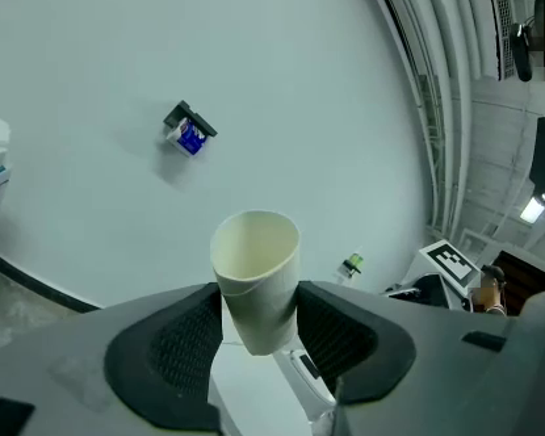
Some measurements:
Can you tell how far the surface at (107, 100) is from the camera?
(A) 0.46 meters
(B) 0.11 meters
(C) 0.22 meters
(A)
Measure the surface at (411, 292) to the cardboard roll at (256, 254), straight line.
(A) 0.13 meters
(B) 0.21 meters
(A)
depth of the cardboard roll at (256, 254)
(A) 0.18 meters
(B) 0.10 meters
(B)
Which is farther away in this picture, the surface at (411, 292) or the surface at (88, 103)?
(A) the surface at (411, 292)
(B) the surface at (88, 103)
(B)
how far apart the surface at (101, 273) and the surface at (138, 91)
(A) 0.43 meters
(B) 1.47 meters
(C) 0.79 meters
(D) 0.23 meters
(C)
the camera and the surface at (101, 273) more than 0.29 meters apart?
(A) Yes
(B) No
(A)
